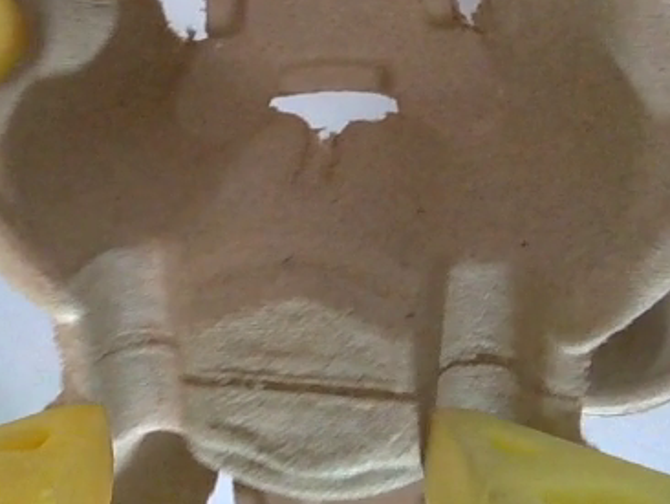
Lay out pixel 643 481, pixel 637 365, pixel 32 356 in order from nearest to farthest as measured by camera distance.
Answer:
pixel 643 481 → pixel 637 365 → pixel 32 356

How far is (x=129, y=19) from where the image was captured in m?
0.11

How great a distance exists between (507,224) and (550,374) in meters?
0.02

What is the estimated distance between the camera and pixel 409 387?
0.09m

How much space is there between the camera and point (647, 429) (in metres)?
0.30

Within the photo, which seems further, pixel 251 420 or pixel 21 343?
pixel 21 343

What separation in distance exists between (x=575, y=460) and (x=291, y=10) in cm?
7.7

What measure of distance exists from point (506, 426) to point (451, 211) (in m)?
0.03

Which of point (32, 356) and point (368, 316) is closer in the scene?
point (368, 316)

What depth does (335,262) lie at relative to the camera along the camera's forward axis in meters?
0.09

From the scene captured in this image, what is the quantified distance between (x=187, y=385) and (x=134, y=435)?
0.01 meters

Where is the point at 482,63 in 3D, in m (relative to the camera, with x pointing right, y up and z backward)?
(0.022, 0.029, -0.110)

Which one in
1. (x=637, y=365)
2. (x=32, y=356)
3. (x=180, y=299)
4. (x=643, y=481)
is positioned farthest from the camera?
(x=32, y=356)

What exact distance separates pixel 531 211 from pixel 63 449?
0.07 metres

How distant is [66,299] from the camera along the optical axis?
0.10 metres

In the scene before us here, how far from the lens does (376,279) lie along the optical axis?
91 millimetres

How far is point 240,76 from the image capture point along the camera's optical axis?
0.389 feet

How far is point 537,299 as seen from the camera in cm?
9.2

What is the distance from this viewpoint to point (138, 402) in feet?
0.34

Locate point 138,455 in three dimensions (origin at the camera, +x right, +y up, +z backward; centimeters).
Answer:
(-3.3, -3.4, -12.0)

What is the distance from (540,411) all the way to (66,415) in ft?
0.19

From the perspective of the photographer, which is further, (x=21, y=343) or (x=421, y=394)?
(x=21, y=343)

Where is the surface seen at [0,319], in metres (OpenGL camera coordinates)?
(-0.191, -0.039, -0.399)
